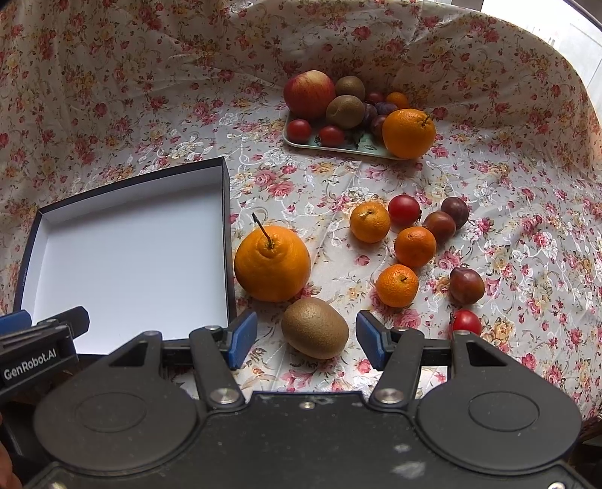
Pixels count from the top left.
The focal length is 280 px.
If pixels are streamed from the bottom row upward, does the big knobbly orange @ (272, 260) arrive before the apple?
Yes
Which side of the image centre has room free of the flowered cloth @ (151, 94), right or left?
Right
